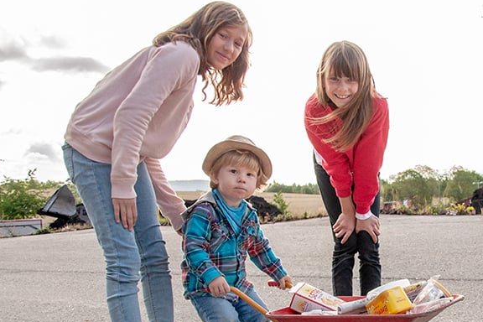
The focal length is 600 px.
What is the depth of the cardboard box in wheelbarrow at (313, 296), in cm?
288.7
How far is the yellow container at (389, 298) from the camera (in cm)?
259.8
